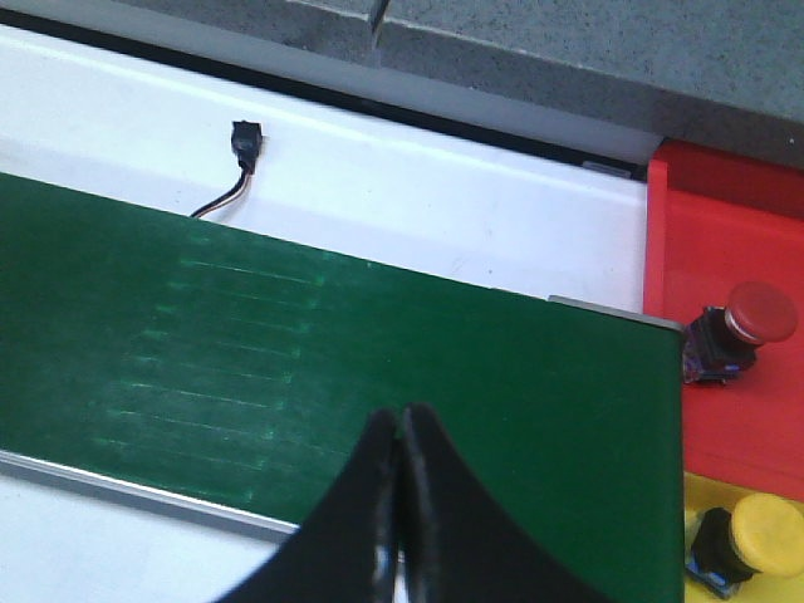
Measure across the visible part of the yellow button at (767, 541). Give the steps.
Real size ≈ 3.5 cm
Edge pixels: (767, 495), (767, 573)
Apparent size = 573 − 495 = 78 px
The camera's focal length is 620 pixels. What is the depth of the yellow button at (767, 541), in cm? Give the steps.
Distance from the camera = focal length × real size ÷ apparent size = 620 × 3.5 ÷ 78 = 27.8 cm
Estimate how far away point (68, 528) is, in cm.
33.1
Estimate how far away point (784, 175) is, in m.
0.45
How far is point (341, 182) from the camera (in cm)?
46.4
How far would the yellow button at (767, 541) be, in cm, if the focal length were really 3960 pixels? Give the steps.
Distance from the camera = focal length × real size ÷ apparent size = 3960 × 3.5 ÷ 78 = 177.7 cm
